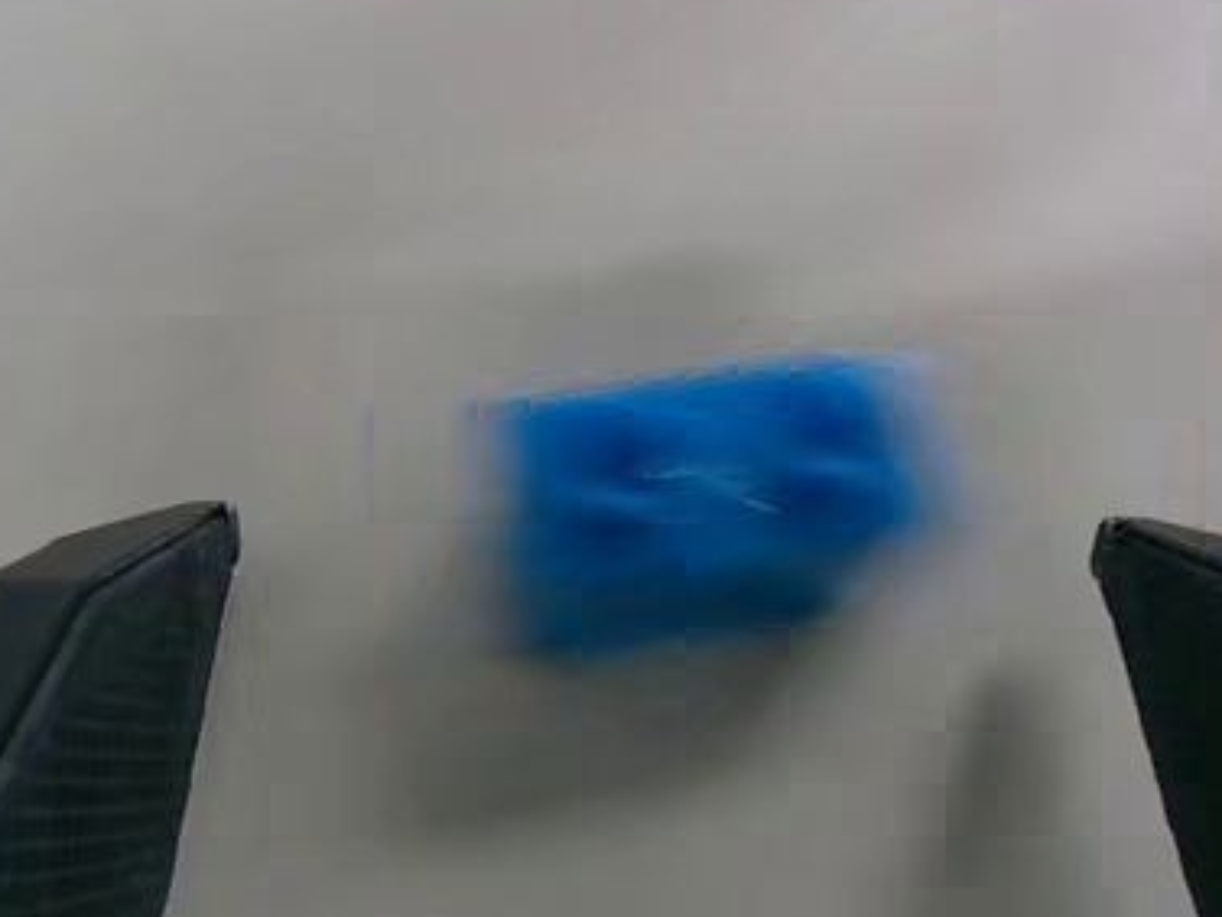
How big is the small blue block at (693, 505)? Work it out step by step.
Physical size: about 3.2 cm
Endpoints: (507, 532), (913, 474)
Apparent size = sqrt((913 - 507)^2 + (532 - 474)^2) = 410 px
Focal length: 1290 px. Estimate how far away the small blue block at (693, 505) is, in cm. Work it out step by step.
Distance = focal length * physical size / apparent size = 1290 * 3.2 / 410 = 10.1 cm
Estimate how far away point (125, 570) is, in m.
0.079
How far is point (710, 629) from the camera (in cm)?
11.2
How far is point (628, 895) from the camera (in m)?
0.104
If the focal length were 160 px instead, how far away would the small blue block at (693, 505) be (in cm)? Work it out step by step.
Distance = focal length * physical size / apparent size = 160 * 3.2 / 410 = 1.2 cm
